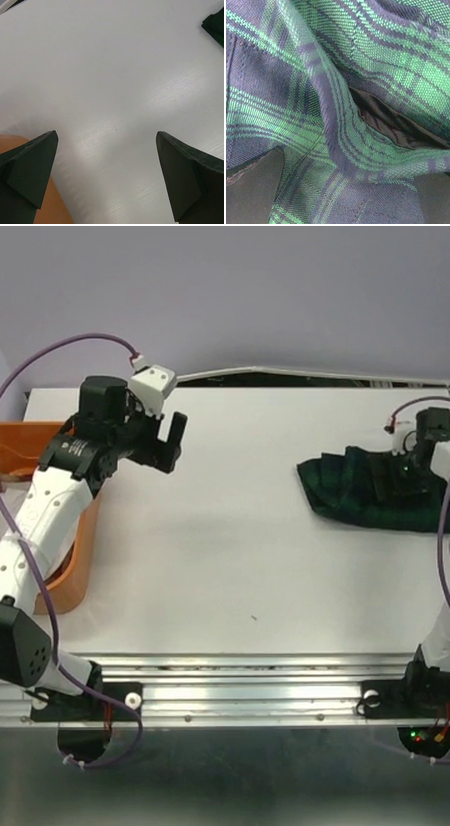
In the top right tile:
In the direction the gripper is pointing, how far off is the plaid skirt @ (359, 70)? 0.018 meters
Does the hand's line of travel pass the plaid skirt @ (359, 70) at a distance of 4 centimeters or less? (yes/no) No
